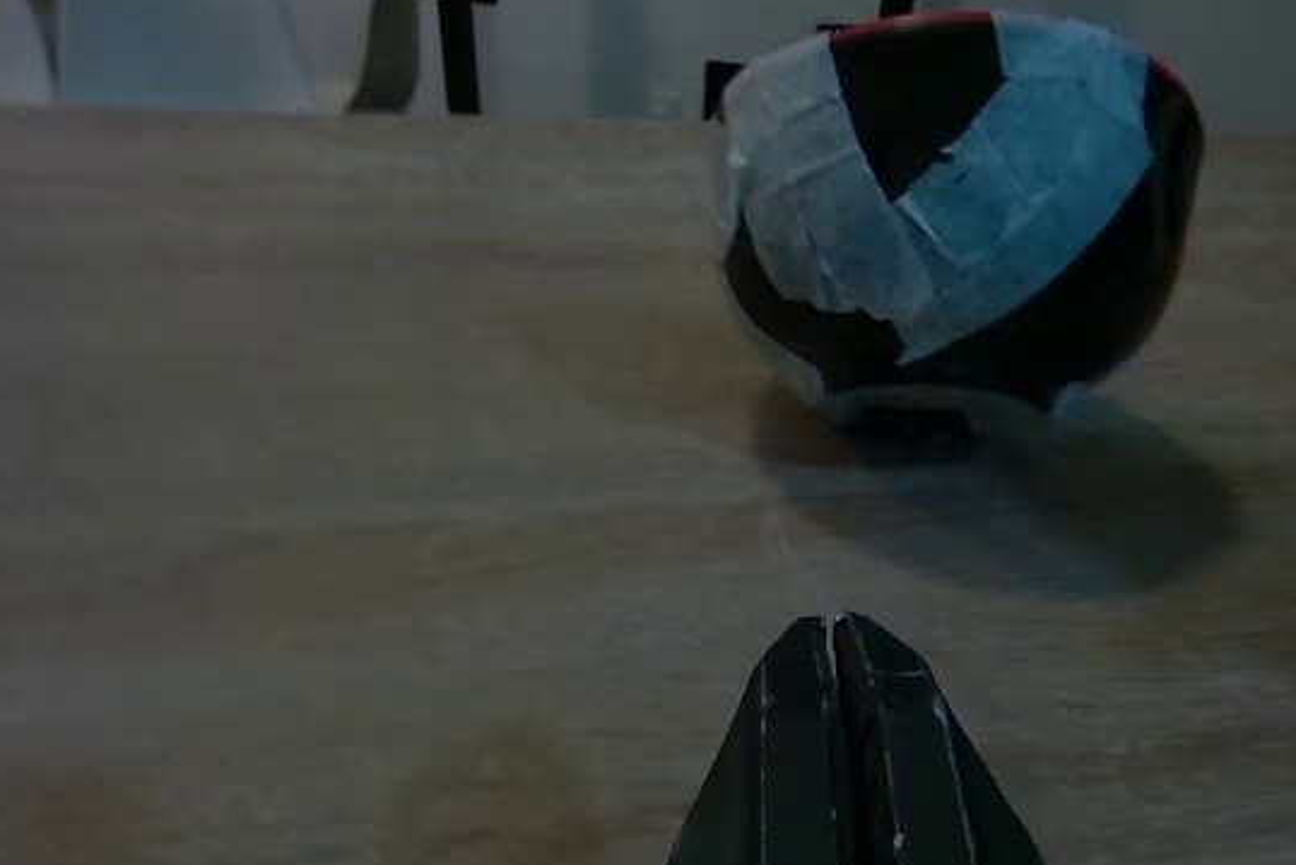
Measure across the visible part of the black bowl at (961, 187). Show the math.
Physical size ≈ 7.3 cm
Edge pixels: (951, 12), (973, 394)
Apparent size = √((973 - 951)² + (394 - 12)²) = 383 px
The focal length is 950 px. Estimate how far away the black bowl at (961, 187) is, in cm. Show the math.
Distance from the camera = focal length × physical size / apparent size = 950 × 7.3 / 383 = 18.1 cm
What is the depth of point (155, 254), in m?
0.28
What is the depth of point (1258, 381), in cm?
25.8
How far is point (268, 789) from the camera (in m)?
0.13
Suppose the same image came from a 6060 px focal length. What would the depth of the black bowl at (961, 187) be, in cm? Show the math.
Distance from the camera = focal length × physical size / apparent size = 6060 × 7.3 / 383 = 115.5 cm
